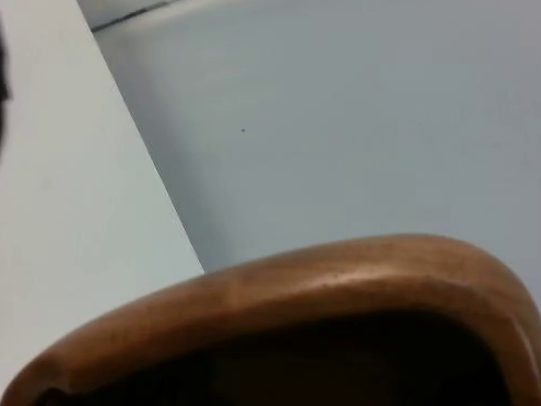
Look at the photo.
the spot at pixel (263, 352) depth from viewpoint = 12 centimetres
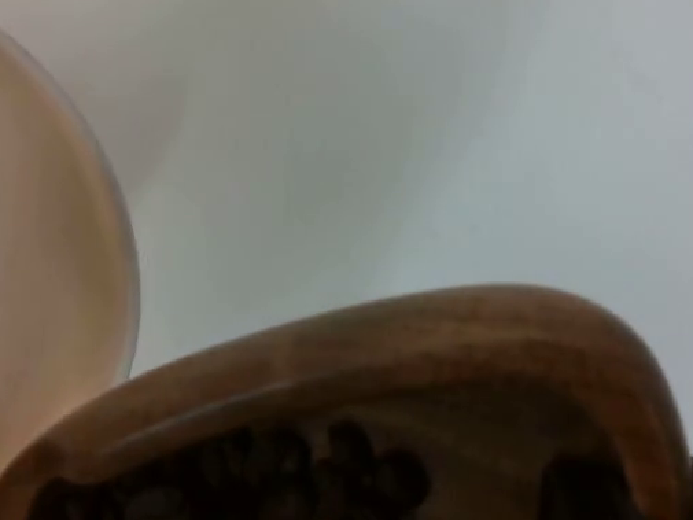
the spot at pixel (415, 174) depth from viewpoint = 37 centimetres
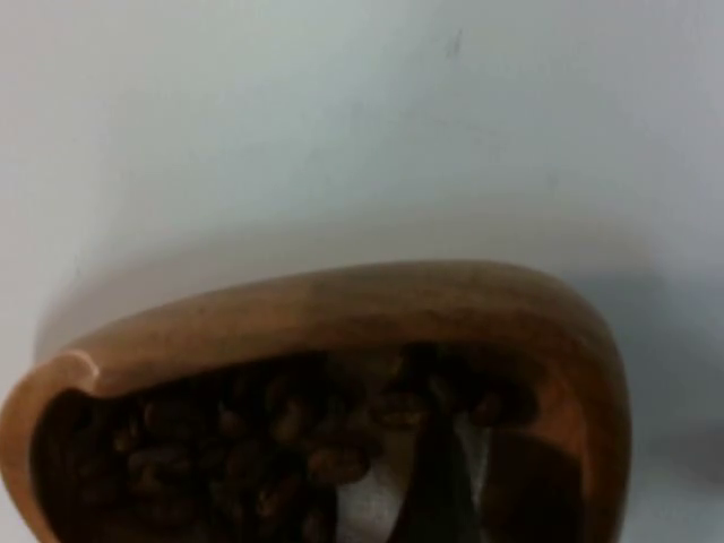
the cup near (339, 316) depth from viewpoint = 9 centimetres
